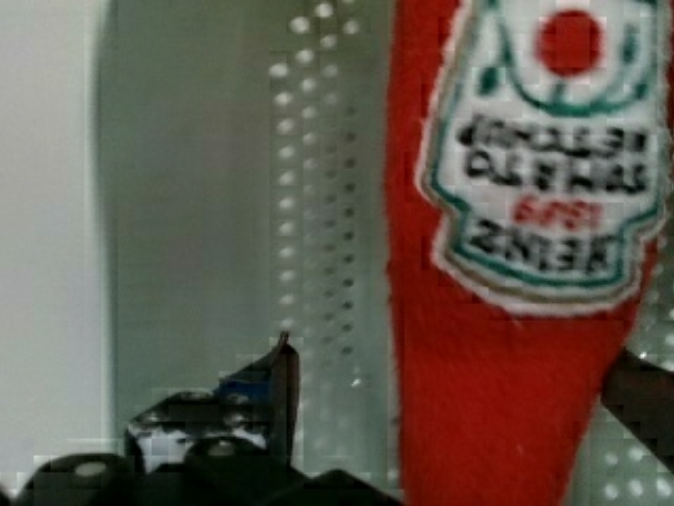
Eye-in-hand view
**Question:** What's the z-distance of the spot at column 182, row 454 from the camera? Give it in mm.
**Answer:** 109 millimetres

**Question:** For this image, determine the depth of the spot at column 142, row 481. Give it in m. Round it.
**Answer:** 0.10 metres

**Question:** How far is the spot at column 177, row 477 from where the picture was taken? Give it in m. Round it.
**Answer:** 0.10 metres

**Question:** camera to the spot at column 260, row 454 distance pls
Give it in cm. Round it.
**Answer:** 10 centimetres

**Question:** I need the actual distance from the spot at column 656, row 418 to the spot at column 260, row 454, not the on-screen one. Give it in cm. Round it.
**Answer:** 10 centimetres

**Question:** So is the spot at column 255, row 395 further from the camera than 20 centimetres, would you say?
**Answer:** No

